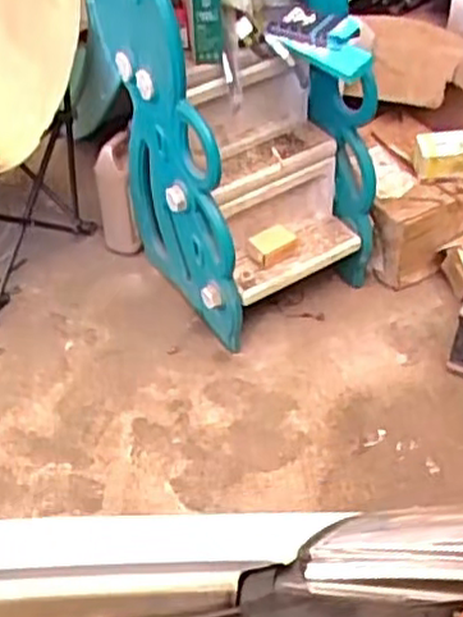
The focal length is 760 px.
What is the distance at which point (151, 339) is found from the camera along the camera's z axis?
191.8 centimetres

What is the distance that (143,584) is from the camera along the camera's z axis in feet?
1.04

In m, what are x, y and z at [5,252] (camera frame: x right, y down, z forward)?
(-0.618, -0.150, 2.119)

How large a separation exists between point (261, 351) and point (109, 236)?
55.9cm

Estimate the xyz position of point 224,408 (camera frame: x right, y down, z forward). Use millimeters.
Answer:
(-16, 229, 1726)

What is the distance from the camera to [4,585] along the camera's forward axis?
312mm

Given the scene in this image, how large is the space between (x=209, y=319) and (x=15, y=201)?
2.303 feet

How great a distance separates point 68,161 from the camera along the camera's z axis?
83.25 inches

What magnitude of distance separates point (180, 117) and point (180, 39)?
0.22m

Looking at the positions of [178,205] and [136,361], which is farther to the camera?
[136,361]

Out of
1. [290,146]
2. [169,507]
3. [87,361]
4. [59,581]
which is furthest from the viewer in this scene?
[87,361]

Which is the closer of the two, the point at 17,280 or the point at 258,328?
the point at 258,328

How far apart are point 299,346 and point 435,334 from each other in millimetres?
325

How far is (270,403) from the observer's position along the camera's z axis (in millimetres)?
1713

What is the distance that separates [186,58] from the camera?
1498 mm

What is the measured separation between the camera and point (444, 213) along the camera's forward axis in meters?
1.82

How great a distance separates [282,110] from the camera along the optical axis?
5.679 ft

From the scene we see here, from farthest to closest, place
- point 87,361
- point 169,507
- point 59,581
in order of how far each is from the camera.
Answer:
1. point 87,361
2. point 169,507
3. point 59,581

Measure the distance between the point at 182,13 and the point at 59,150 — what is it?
698 millimetres

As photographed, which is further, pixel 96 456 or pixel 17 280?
pixel 17 280

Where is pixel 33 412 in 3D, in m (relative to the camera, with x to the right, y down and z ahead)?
(-0.456, 0.241, 1.755)

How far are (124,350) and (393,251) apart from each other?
2.315 feet

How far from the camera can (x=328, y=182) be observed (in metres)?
1.77
